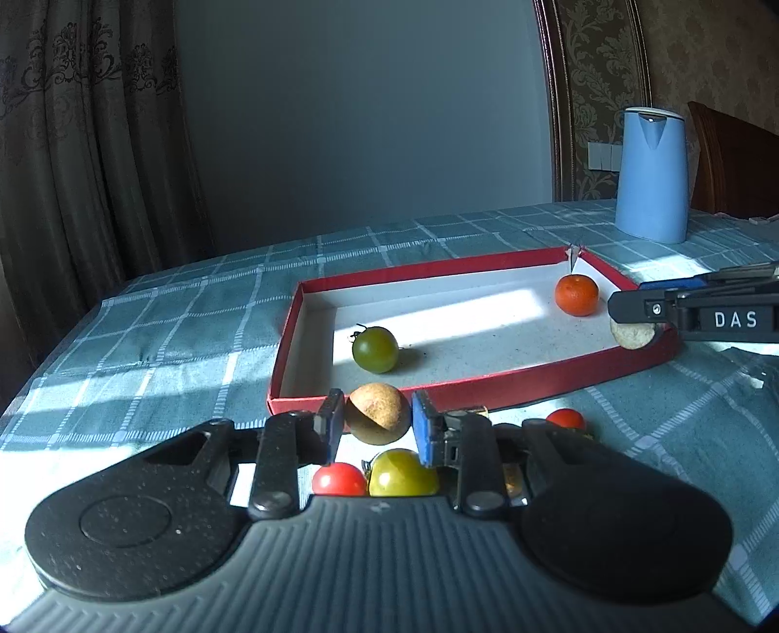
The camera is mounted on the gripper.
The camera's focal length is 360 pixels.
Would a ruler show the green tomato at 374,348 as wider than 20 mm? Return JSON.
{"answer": true}
